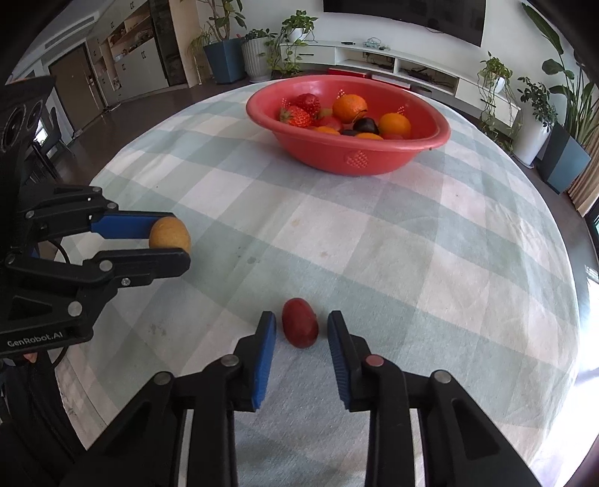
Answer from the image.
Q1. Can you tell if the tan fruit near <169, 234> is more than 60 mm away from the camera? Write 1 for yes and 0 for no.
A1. 1

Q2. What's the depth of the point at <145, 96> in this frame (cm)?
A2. That's 231.9 cm.

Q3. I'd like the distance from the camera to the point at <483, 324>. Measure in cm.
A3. 11.8 cm or so.

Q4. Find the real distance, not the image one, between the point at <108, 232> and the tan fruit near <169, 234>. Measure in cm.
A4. roughly 4.6 cm

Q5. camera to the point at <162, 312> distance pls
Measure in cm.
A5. The camera is 13.6 cm from the point at <162, 312>.

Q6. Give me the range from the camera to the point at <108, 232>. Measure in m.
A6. Maybe 0.106 m.

